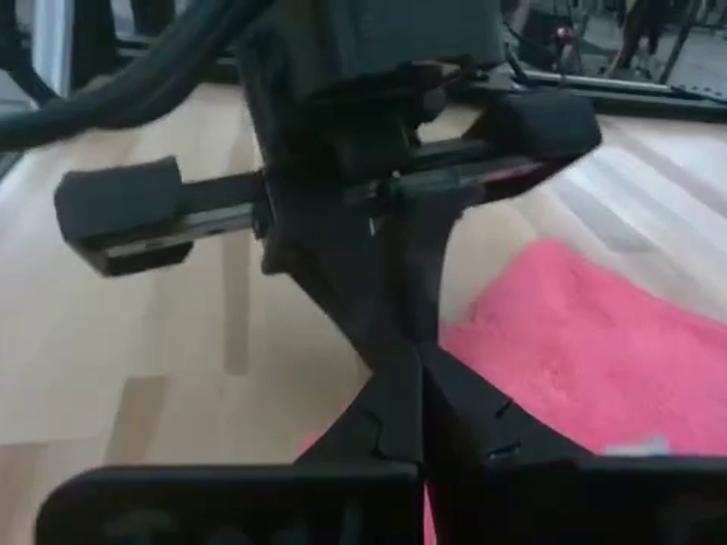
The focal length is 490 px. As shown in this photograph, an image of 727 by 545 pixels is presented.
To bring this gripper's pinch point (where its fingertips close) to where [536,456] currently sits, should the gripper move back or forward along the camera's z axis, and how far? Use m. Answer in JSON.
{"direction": "back", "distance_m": 0.050}

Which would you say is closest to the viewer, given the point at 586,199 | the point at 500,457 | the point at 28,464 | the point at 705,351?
the point at 500,457

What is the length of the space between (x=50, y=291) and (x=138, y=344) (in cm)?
5.4

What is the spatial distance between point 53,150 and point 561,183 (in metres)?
0.363

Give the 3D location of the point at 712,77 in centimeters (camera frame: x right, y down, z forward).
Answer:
(289.4, -161.4, 402.0)

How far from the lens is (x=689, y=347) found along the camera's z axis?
9.52 inches

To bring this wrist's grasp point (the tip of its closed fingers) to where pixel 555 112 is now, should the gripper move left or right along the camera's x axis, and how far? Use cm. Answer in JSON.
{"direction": "right", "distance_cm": 6.0}

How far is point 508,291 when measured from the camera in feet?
0.852

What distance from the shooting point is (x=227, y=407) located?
0.178 meters

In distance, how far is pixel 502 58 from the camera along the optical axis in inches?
5.04

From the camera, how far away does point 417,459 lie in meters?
0.060

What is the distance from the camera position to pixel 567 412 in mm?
197

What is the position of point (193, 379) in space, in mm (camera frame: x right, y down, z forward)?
(-64, 40, 186)

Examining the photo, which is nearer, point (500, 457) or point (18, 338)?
point (500, 457)

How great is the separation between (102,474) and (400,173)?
5.55 inches

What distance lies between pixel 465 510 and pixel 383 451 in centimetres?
1.8

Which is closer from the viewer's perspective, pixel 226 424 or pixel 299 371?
pixel 226 424

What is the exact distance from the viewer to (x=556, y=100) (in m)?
0.185

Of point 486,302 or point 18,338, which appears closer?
point 18,338

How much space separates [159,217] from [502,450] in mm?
111

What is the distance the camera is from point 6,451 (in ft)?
0.505

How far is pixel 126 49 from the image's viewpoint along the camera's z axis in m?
0.459

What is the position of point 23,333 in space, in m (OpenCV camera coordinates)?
(-0.134, 0.024, 0.193)

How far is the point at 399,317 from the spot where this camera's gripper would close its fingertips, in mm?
62

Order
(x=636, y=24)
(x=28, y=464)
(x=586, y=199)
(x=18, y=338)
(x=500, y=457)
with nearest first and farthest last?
(x=500, y=457) < (x=28, y=464) < (x=18, y=338) < (x=586, y=199) < (x=636, y=24)

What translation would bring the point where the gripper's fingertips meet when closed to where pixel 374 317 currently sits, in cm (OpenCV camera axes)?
(-0.8, -0.4, 5.8)

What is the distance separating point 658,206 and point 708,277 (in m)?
0.094
